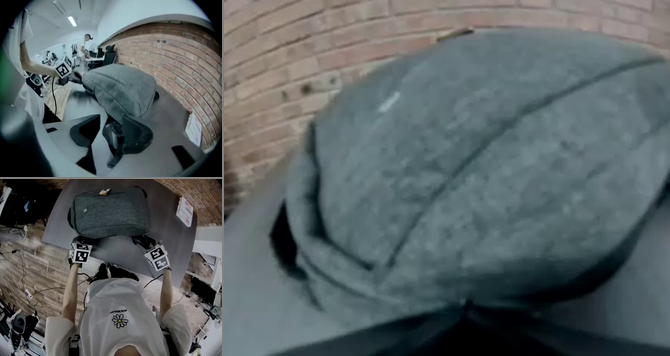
The surface at (485, 1): less than 12 inches from camera? (yes/no)
Answer: no
The surface at (384, 11): less than 12 inches from camera? (yes/no)
Answer: no
The surface at (288, 92): less than 18 inches from camera? (yes/no)
Answer: no
The surface at (521, 15): less than 10 inches from camera? (yes/no)
Answer: no
